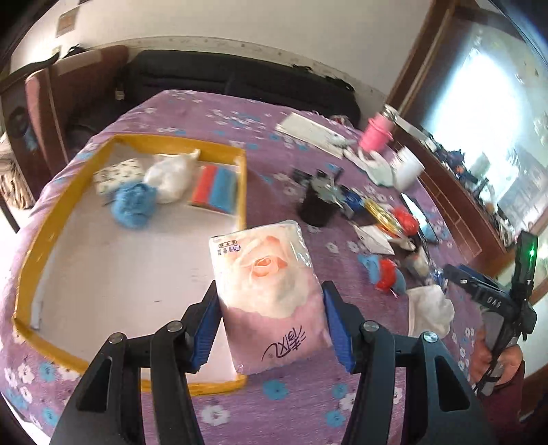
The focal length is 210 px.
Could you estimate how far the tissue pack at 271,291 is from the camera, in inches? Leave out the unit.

4.1

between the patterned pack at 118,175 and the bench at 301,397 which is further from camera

patterned pack

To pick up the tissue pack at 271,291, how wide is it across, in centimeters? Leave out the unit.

5.4

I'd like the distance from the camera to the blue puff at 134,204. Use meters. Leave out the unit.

0.197

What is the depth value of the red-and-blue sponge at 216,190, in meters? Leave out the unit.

0.268

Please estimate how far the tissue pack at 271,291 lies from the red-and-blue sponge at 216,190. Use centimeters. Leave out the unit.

19.8

